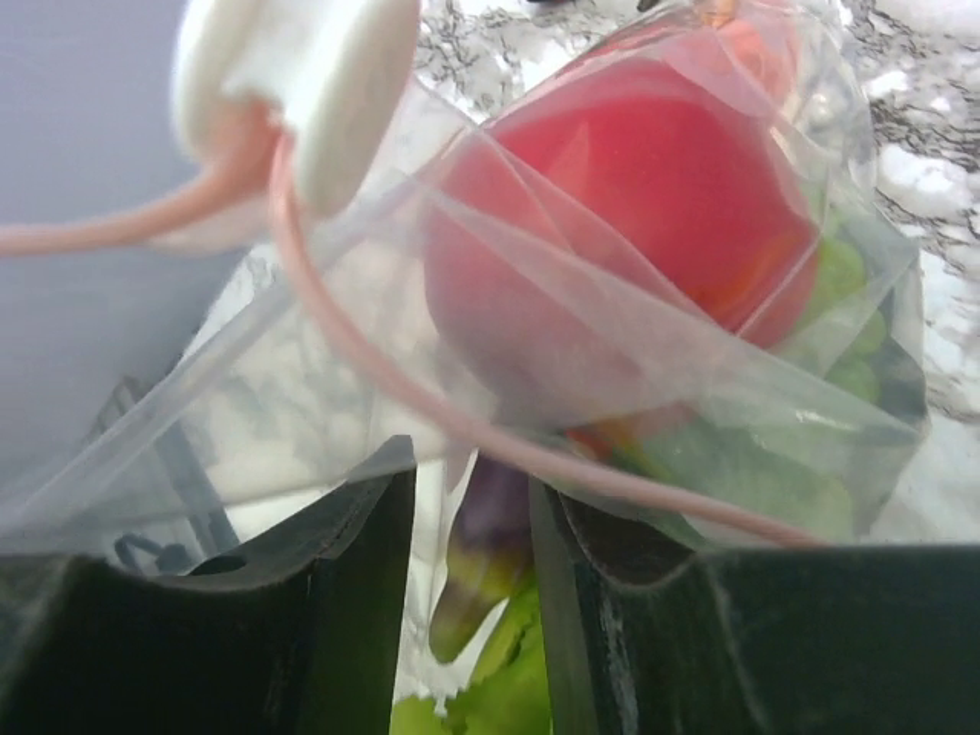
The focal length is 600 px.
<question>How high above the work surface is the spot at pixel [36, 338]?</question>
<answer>about 7.9 centimetres</answer>
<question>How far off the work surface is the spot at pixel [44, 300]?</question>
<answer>about 8.9 centimetres</answer>
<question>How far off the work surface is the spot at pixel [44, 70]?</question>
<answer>about 15.4 centimetres</answer>
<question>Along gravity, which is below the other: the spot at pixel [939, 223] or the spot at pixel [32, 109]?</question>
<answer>the spot at pixel [939, 223]</answer>
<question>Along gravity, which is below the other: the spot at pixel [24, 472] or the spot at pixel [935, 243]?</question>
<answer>the spot at pixel [935, 243]</answer>
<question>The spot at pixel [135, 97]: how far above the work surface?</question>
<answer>about 10.4 centimetres</answer>
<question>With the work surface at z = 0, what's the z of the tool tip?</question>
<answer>about 13.4 centimetres</answer>
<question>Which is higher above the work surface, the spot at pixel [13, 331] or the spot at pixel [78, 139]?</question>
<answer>the spot at pixel [78, 139]</answer>
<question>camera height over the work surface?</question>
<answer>about 25.5 centimetres</answer>
